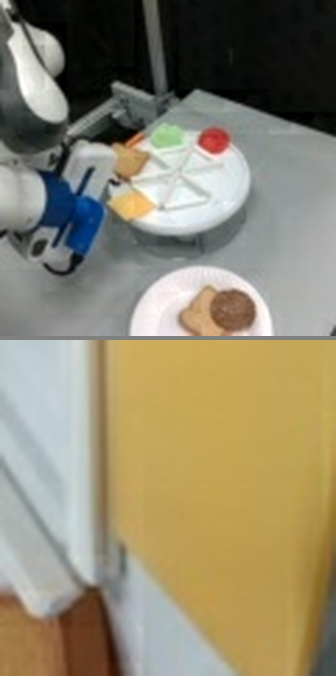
nearer the camera? the point at (51, 624) or the cheese @ (230, 472) -> The cheese @ (230, 472).
Compare the depth of the point at (114, 467) and the point at (244, 445). Which is farther? -> The point at (114, 467).
So how far away from us is the point at (248, 382) in this picture? No need to be exact. Don't use digits. -> Ten centimetres.
